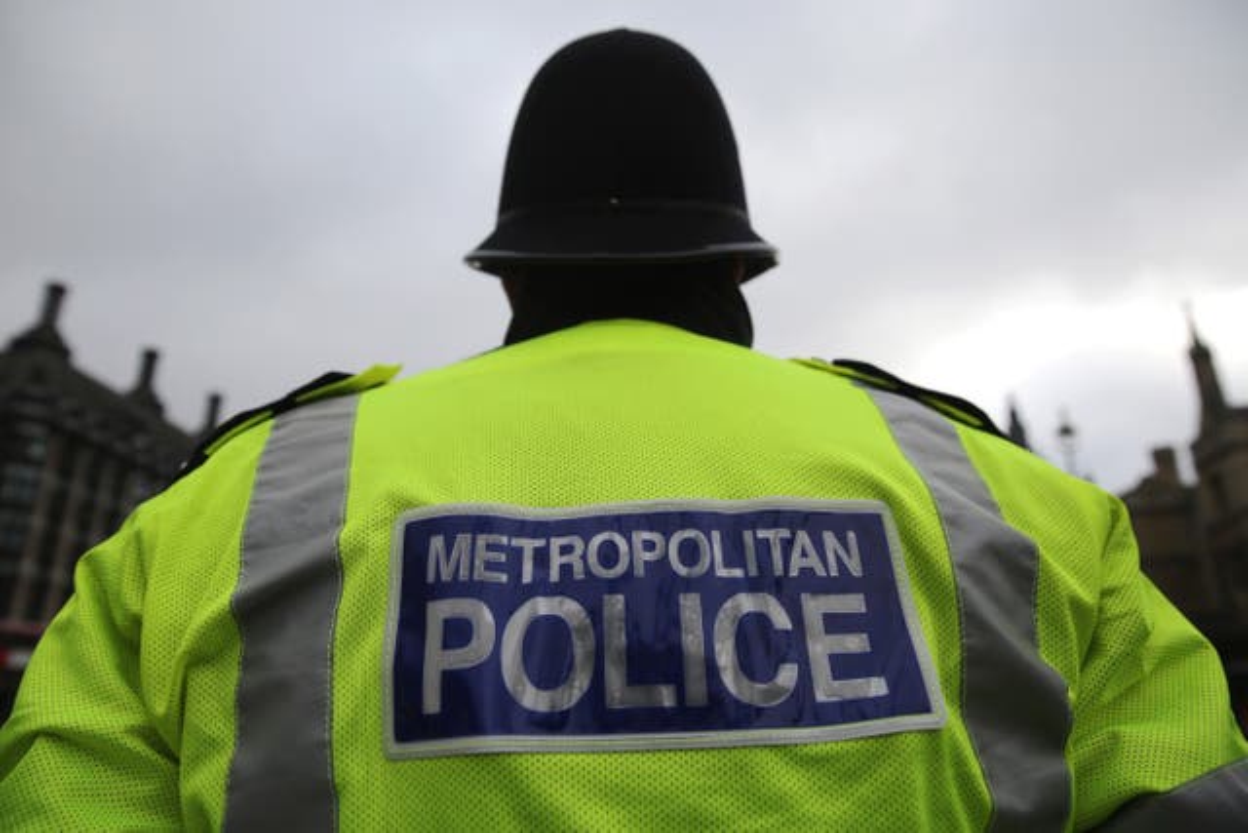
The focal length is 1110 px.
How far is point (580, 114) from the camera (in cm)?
91.0
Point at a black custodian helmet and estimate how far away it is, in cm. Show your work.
Position in the image: (621, 162)
Edges: (507, 166), (738, 162)
Span in pixels = √((738 − 507)² + (166 − 162)²) = 231 px
True span ≈ 18.5 cm
Depth = focal length × true span ÷ span in pixels = 1110 × 18.5 ÷ 231 = 88.9 cm
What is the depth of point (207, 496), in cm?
61.6
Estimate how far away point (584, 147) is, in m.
0.894
